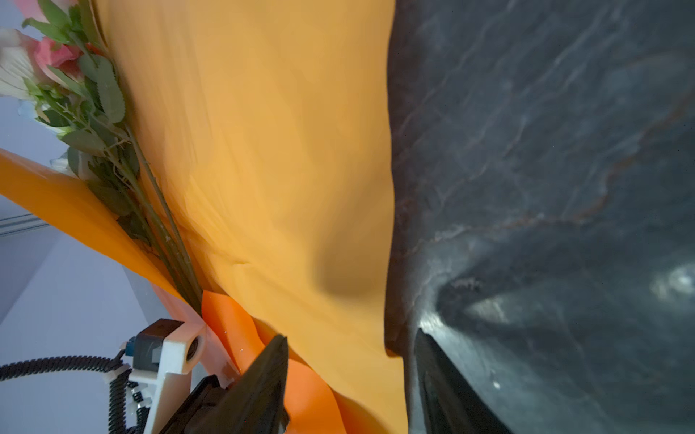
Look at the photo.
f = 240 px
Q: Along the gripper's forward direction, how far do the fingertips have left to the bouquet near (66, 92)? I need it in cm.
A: 24.1 centimetres
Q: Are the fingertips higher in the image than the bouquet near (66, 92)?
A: no
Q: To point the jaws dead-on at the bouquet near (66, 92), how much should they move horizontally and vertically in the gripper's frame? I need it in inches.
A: 12.5 inches to the left / 2.9 inches up
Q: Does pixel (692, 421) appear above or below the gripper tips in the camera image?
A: below
